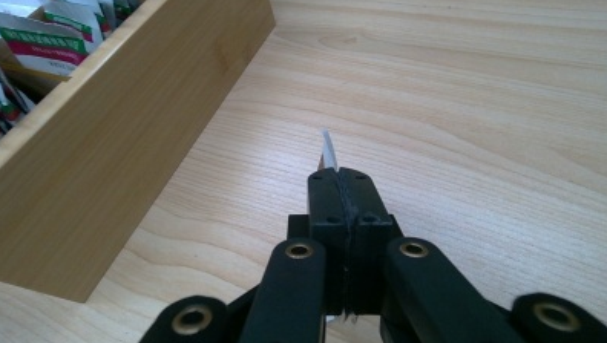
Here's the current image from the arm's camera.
Q: For this image, determine the depth of the box wall at x=123, y=132. Roughly is fine.
A: 7 inches
Q: What's the depth of the point at x=551, y=241 in this frame? Roughly is fine.
A: 6 inches
Q: I want to know how far the point at x=272, y=153 is from the camera. Roughly is fine.
A: 8 inches
Q: What is the direct line distance between the box wall at x=123, y=132 and the point at x=272, y=153? Roughly is fine.
A: 3 inches
